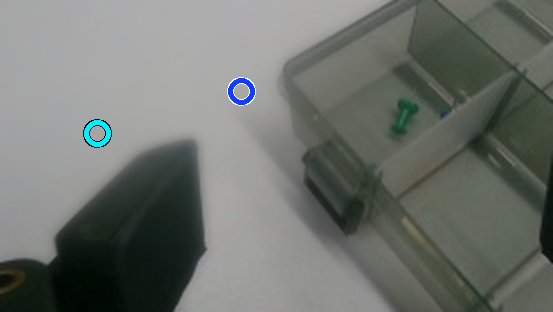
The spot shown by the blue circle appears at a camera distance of 21.2 centimetres.
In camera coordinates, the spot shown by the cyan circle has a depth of 20.8 centimetres.
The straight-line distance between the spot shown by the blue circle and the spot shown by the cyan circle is 6.1 centimetres.
